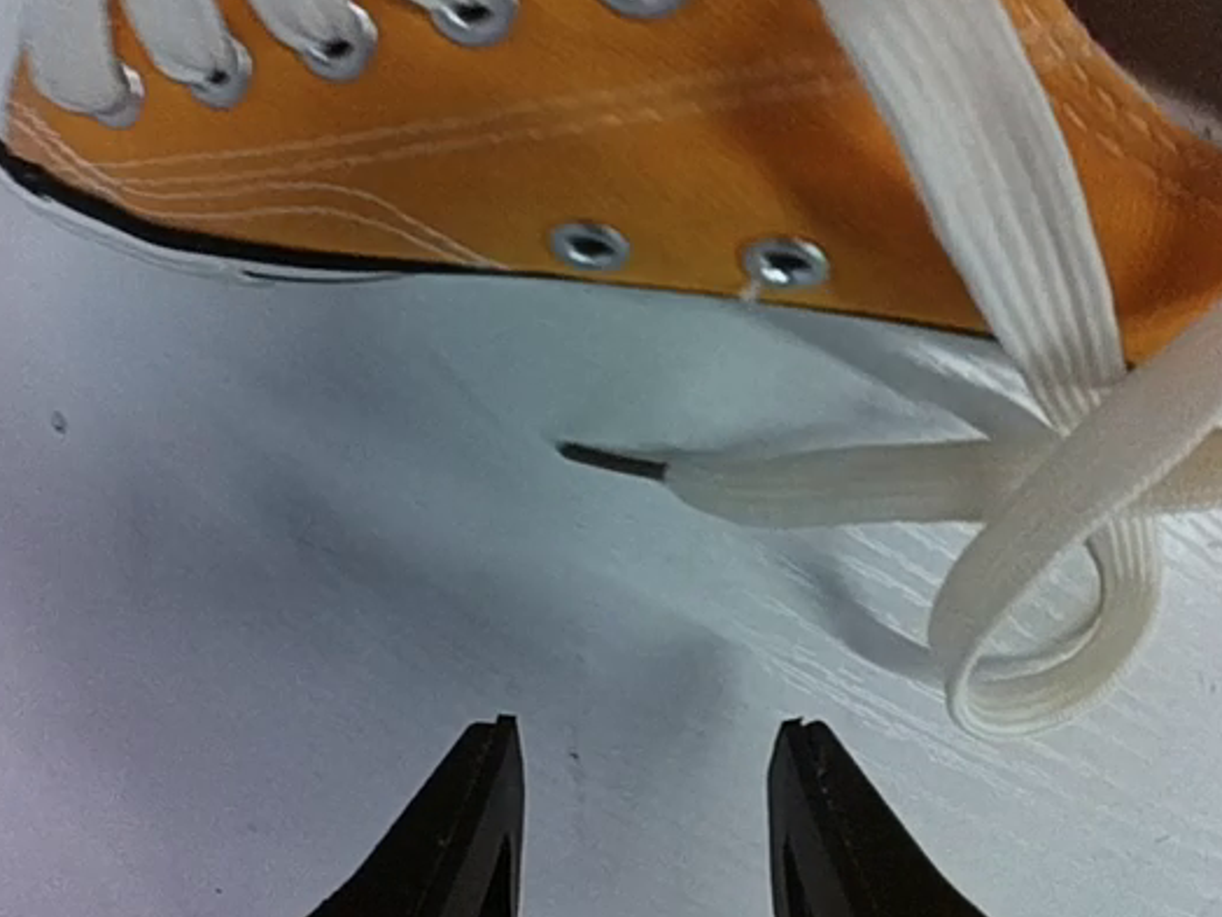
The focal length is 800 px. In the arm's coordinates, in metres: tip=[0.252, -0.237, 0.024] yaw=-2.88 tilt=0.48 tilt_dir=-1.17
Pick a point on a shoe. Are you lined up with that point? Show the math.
Shoe: pixel (570, 73)
Going straight down, the gripper lands at: (670, 682)
Offset right in the picture ~ -0.006 m
Offset up in the picture ~ 0.076 m
Picture right, in the arm's axes = (cos(yaw), sin(yaw)) = (cos(-2.88), sin(-2.88)) = (-0.966, -0.259)
Picture up, in the arm's axes = (-sin(yaw), cos(yaw)) = (0.259, -0.966)
Move = offset right * picture right + offset up * picture up = -0.006 * (-0.966, -0.259) + 0.076 * (0.259, -0.966) = (0.025, -0.072) m
New position = tip + move = (0.252, -0.237) + (0.025, -0.072) = (0.277, -0.309) m
Length of the move = sqrt(0.025**2 + (-0.072)**2) = 0.076 m
Lined up (within 0.02 m)? 0.076 >= 0.02, so no
